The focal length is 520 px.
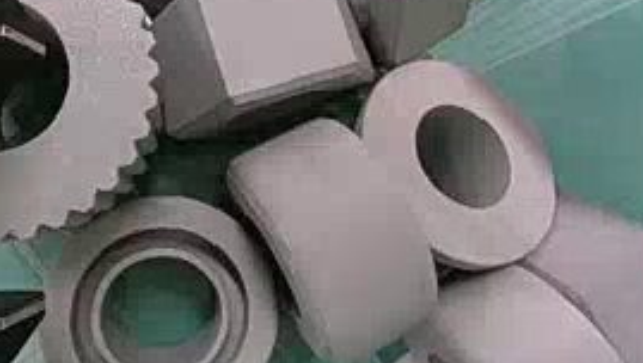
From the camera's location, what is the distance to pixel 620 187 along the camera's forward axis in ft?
0.840

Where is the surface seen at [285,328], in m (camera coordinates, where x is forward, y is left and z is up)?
(0.276, 0.020, -0.079)

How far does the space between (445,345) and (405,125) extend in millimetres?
94

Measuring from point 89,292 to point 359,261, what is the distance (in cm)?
11.9

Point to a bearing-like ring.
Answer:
(259, 302)

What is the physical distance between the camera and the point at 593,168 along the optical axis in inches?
10.30

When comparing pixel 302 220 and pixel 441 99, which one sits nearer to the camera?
pixel 302 220

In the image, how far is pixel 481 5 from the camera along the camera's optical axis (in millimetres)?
256

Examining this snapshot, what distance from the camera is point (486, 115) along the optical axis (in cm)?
24.5

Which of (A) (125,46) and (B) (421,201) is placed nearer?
(A) (125,46)

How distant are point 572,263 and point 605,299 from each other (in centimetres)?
1.8

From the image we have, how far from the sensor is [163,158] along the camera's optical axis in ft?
0.854

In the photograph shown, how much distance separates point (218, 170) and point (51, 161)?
0.110 meters

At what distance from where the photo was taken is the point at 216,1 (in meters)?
0.185

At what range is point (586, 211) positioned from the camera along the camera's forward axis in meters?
0.244

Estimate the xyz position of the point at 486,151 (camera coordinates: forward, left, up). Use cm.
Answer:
(25.5, -7.7, 1.4)

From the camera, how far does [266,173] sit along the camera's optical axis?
0.646ft

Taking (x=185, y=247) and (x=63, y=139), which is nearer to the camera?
(x=63, y=139)
